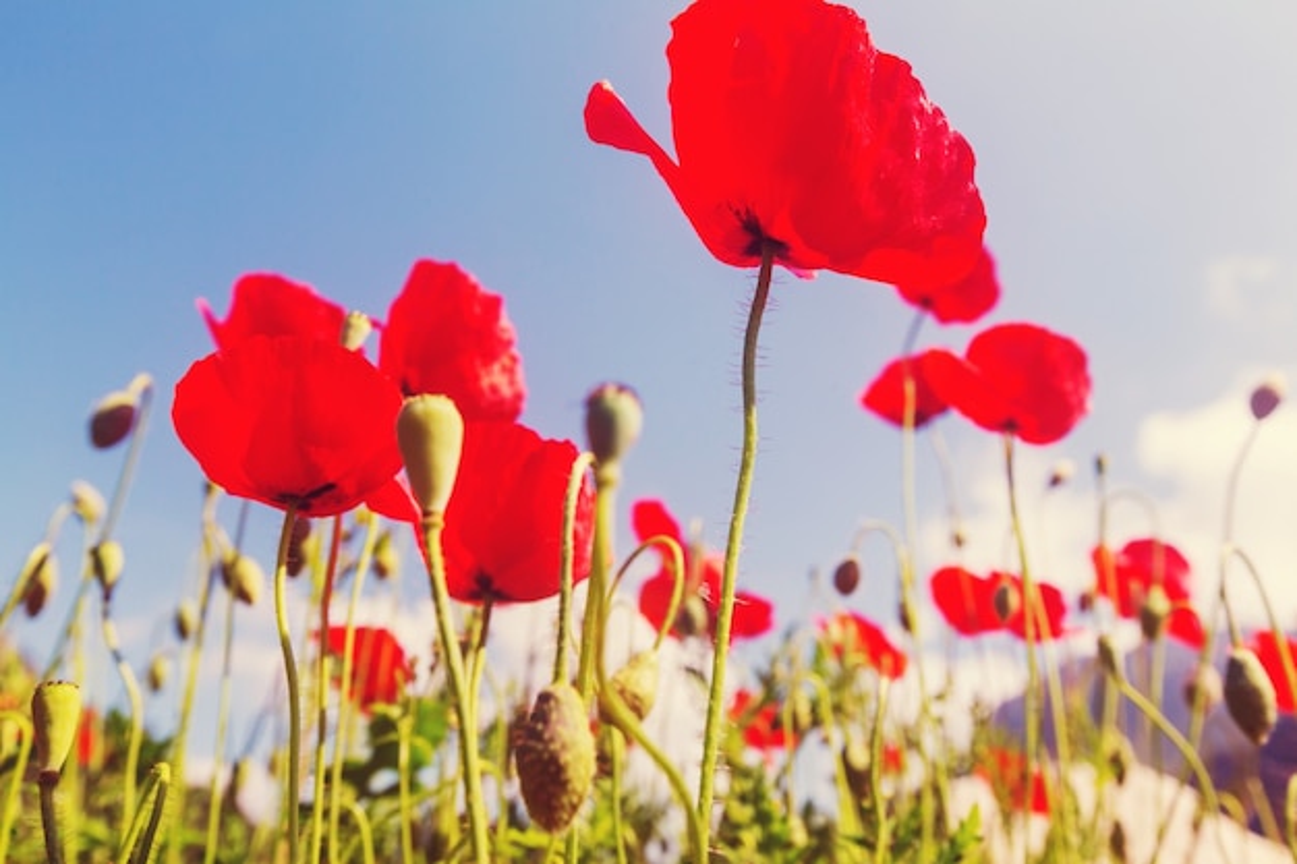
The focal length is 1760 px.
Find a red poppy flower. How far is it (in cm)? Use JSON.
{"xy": [291, 423], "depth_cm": 41.6}
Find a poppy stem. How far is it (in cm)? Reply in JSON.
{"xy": [732, 552], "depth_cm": 34.5}
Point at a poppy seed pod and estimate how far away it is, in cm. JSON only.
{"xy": [556, 757], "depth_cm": 31.5}
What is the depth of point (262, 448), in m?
0.416
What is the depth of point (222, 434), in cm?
41.9
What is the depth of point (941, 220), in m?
0.412
